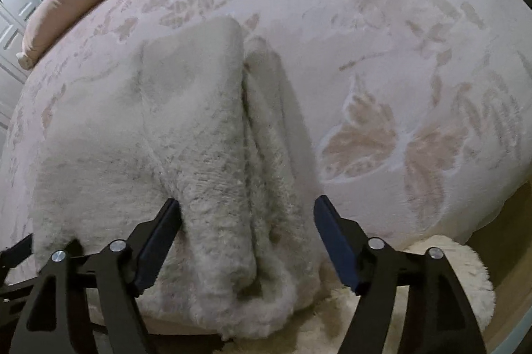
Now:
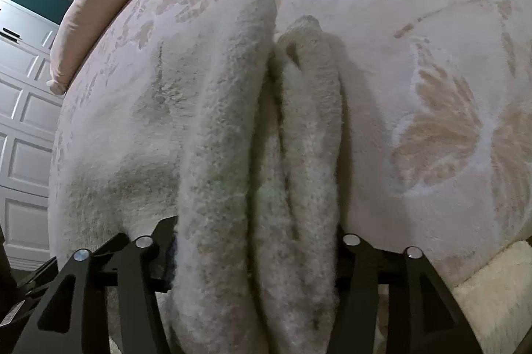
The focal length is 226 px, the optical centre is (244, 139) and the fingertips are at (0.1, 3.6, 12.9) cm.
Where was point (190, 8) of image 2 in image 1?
[175, 15]
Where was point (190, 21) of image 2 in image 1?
[173, 27]
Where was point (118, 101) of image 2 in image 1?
[93, 88]
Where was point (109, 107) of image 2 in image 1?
[83, 92]
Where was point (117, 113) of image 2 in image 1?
[92, 99]
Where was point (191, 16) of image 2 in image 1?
[175, 22]
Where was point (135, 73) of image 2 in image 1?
[112, 63]
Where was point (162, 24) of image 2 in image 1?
[146, 23]
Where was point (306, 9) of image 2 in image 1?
[274, 36]
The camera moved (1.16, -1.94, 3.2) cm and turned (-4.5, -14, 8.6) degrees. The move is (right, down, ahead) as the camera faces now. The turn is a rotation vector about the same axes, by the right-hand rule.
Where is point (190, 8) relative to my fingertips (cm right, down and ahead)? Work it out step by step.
Same point in image 1: (175, 15)
Lens distortion: too large to triangulate
Estimated depth ~ 23.9 cm
Right of the camera ~ -6.6 cm
Down from the camera ~ -16.1 cm
Offset = (right, down, depth) - fingertips = (-6.6, -16.1, 23.9) - (0.1, 3.6, 12.9) = (-6.7, -19.7, 11.0) cm
Between the fingers? no
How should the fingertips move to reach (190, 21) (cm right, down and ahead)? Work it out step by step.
Same point in image 1: (173, 27)
Lens distortion: too large to triangulate
Estimated depth ~ 22.7 cm
Right of the camera ~ -6.2 cm
Down from the camera ~ -13.4 cm
Offset = (right, down, depth) - fingertips = (-6.2, -13.4, 22.7) - (0.1, 3.6, 12.9) = (-6.3, -17.0, 9.8) cm
Between the fingers? no
